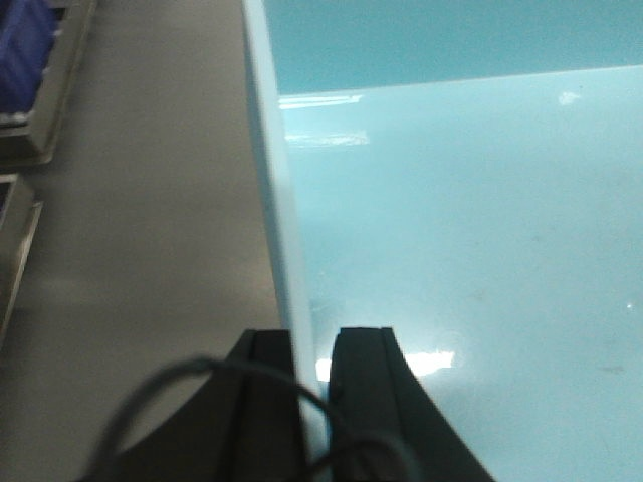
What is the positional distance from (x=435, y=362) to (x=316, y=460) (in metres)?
0.118

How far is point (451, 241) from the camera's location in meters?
0.203

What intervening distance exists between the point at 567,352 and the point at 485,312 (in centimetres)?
3.3

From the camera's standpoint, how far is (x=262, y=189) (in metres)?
0.112

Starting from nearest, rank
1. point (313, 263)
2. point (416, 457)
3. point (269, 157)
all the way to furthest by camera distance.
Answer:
point (416, 457) < point (269, 157) < point (313, 263)

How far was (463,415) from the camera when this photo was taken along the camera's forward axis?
0.172 meters

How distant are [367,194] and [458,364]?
0.075 m

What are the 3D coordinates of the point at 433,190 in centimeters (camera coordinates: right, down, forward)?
(5.2, -1.2, 21.0)

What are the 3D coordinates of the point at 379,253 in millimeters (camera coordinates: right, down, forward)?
(27, 14, 198)

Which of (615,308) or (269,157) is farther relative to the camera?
(615,308)

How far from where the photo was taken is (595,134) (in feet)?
0.732

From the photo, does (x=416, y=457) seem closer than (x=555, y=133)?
Yes

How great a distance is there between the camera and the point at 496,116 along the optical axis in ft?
0.727

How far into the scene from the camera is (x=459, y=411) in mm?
172

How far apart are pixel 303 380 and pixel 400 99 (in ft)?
0.533

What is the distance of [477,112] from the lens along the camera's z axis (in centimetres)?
22.2

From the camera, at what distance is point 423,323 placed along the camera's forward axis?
0.192 m
